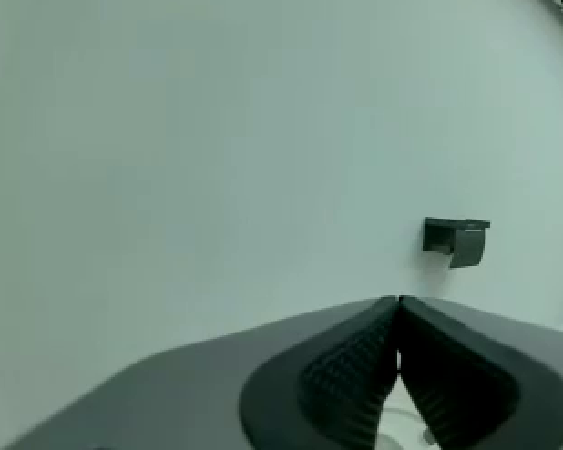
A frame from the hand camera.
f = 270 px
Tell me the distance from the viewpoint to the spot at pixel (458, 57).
roughly 662 millimetres

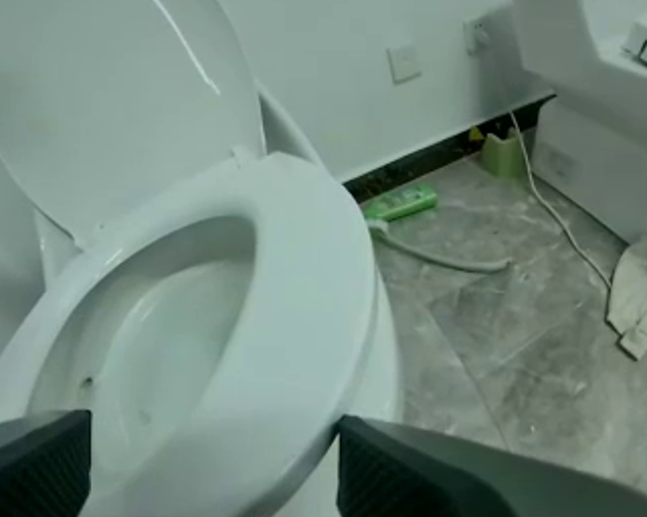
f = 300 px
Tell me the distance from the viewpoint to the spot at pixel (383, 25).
roughly 660 millimetres

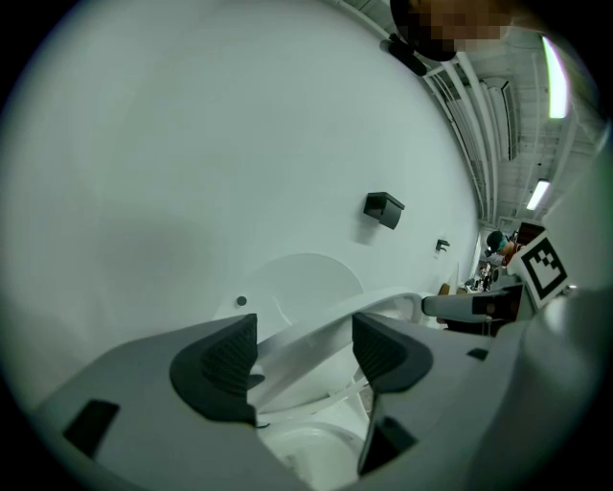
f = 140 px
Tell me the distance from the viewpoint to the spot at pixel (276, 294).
roughly 232 millimetres

